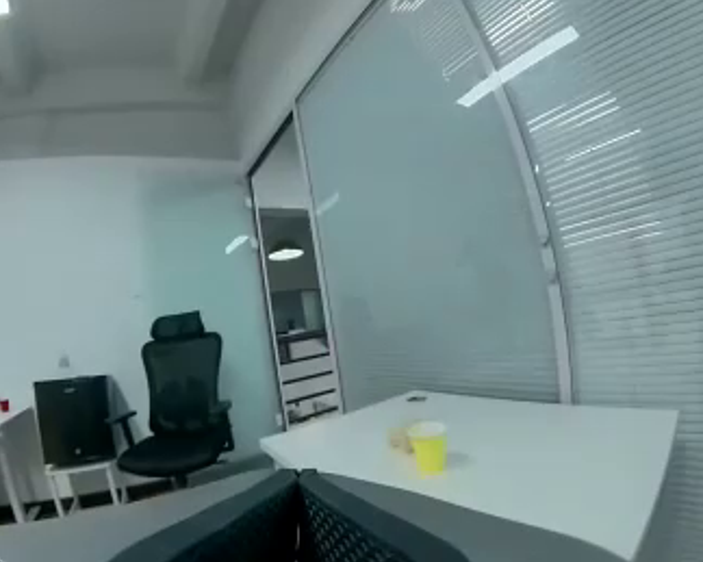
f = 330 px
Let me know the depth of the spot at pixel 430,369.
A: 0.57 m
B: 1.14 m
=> B
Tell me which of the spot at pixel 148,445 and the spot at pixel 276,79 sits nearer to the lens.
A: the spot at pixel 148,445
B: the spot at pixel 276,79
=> A
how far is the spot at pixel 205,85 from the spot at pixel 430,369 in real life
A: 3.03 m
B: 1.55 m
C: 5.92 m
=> A
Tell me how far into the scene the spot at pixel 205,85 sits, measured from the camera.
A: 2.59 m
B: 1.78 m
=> A
